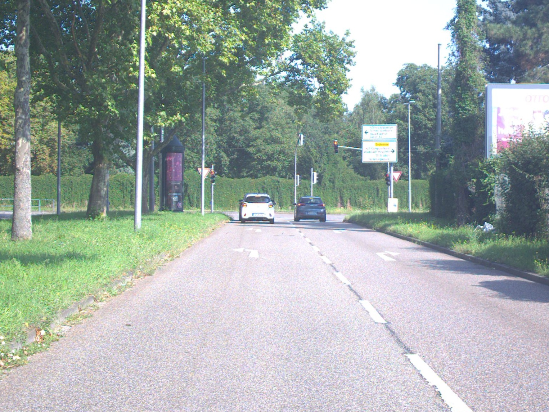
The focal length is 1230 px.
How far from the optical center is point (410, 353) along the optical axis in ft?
38.8

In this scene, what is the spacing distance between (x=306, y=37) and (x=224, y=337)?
56052 mm

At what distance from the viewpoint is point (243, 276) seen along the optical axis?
2136cm

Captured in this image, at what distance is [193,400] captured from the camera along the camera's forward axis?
904cm

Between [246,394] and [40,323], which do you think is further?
[40,323]

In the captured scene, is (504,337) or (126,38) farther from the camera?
(126,38)

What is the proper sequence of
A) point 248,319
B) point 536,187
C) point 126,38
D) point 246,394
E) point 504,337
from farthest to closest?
point 126,38, point 536,187, point 248,319, point 504,337, point 246,394

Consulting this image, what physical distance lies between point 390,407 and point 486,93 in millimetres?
39735

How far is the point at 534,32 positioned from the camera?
48645 millimetres

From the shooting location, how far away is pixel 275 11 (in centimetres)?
4732

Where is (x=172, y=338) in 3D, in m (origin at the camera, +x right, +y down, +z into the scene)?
(-1.04, 1.34, 12.58)

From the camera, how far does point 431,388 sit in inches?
383

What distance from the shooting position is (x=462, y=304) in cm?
1701

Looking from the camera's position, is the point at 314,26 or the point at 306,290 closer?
the point at 306,290

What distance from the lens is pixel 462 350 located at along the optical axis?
39.0 feet

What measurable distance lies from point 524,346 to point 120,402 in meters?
4.95

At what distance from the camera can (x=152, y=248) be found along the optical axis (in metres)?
23.8

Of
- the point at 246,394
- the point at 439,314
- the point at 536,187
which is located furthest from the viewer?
the point at 536,187

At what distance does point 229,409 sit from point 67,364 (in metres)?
2.53

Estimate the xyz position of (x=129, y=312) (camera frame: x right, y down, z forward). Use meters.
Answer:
(-1.77, 1.28, 15.03)

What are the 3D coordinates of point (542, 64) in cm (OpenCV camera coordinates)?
(1117, -584, 5129)

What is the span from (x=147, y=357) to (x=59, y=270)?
601cm

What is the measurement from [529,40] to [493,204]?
895 cm
